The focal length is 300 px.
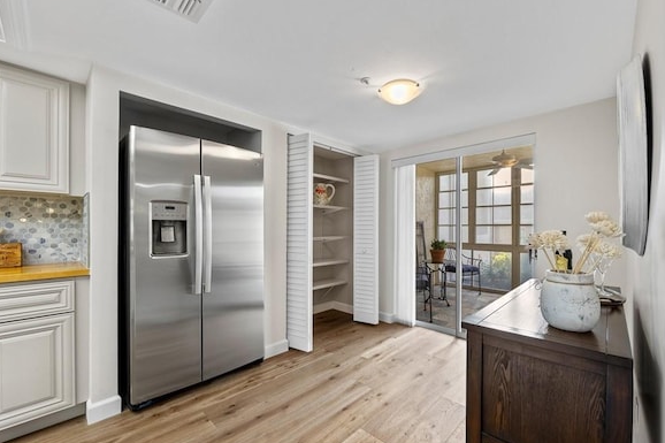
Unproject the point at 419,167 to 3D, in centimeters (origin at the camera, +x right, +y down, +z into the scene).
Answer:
(113, -69, 385)

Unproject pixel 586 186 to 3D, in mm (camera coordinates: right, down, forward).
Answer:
(2157, -291, 2466)

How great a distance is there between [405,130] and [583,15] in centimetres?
188

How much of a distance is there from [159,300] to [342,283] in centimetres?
265

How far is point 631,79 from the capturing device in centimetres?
105

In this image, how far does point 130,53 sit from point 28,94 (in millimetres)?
810

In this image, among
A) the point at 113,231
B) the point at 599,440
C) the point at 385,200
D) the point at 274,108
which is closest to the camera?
the point at 599,440

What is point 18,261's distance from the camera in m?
2.20

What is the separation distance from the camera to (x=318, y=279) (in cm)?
455

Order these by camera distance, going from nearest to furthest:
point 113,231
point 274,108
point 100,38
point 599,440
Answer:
point 599,440 < point 100,38 < point 113,231 < point 274,108

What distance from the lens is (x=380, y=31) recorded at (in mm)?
1629

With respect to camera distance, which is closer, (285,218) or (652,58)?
(652,58)

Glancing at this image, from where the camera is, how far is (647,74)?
1.07 meters

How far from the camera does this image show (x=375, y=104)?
8.48 ft

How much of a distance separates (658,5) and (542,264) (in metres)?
2.28

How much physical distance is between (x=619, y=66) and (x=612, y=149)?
2.48ft

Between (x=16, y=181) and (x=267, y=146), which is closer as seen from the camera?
(x=16, y=181)

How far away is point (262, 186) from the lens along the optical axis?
9.22ft

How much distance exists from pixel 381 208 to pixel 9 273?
346 cm

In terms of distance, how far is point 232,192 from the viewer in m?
2.59

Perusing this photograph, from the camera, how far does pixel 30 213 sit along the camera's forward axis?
7.66ft

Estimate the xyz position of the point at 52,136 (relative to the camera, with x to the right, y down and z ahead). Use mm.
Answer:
(-1921, -585, 2174)

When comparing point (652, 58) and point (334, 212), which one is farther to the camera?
point (334, 212)
